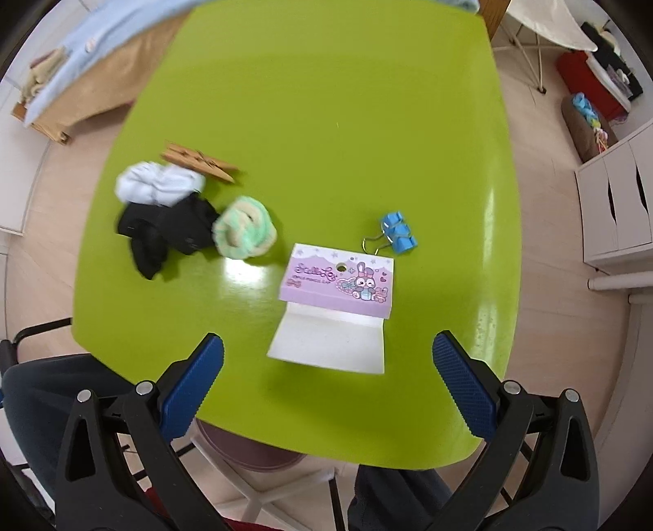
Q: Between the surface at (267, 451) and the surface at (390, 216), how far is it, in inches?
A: 18.0 inches
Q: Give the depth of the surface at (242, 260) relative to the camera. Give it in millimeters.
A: 167 millimeters
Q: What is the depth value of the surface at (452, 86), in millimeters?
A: 176 millimeters
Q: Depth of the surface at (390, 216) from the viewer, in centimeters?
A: 15.4 centimeters
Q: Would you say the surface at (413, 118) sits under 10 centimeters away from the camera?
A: no
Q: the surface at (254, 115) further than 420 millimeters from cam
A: no
